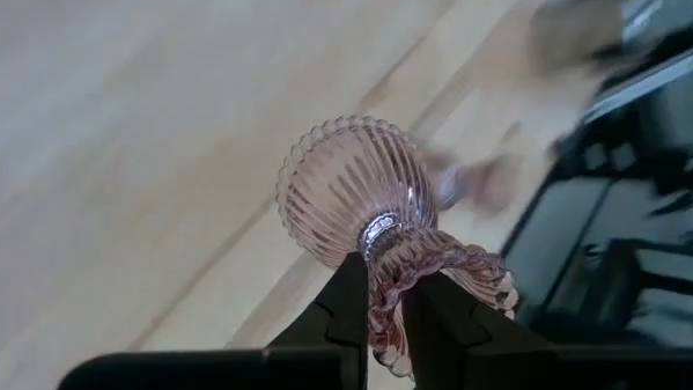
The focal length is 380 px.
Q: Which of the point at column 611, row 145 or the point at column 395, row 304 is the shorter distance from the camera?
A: The point at column 395, row 304.
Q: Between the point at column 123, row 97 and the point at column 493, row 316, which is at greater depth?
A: The point at column 123, row 97.
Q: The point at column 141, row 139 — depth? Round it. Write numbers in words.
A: Twenty-one centimetres.
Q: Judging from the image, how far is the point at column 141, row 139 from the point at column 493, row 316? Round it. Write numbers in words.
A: Twenty-one centimetres.
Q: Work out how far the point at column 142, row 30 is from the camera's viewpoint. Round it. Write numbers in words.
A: Twenty centimetres.
